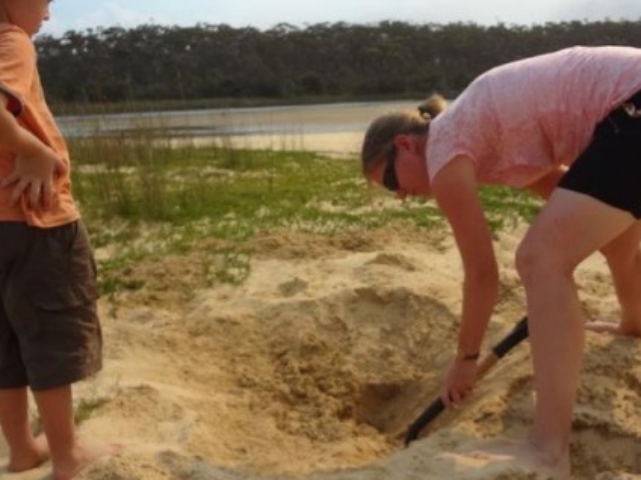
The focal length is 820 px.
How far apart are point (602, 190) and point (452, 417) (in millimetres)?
1013

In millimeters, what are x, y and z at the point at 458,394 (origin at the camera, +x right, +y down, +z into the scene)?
(454, 508, 2667)

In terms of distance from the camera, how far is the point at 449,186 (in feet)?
7.73

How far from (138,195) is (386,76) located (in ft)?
177

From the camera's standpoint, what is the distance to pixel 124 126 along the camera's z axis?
9304mm

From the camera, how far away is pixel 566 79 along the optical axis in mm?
2400

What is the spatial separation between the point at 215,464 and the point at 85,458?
0.37 meters

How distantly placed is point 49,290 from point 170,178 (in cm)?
662

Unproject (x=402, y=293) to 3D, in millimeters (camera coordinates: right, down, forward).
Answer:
(394, 256, 3898)

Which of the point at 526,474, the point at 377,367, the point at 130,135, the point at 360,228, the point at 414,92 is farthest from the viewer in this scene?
the point at 414,92

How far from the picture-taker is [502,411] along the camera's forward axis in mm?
2689

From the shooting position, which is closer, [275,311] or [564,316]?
[564,316]

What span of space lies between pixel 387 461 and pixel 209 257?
2642 millimetres

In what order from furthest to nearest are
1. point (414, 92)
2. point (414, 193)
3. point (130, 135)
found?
point (414, 92) → point (130, 135) → point (414, 193)

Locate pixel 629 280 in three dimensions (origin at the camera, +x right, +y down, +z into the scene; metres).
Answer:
(1.19, 0.15, 3.10)

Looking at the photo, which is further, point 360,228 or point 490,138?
point 360,228

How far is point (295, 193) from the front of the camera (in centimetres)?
754

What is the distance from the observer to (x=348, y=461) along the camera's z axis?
8.77ft

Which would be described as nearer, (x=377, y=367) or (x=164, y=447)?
(x=164, y=447)

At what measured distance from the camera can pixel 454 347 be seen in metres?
3.53

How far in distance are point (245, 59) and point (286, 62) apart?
3.61 meters

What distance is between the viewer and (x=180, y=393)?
3.03 m

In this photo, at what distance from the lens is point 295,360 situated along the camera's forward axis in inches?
137
